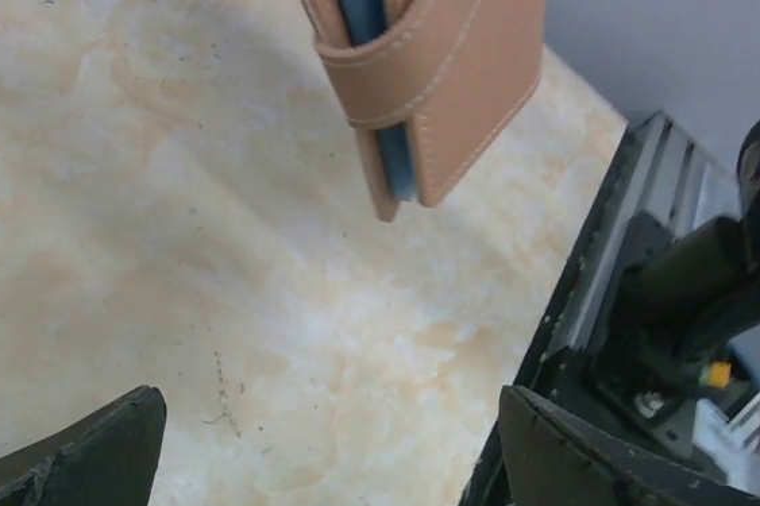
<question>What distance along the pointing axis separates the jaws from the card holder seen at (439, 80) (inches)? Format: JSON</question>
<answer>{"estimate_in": 1.5}</answer>
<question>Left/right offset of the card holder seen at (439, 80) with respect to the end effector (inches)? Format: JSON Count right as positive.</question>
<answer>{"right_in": 0.9}</answer>
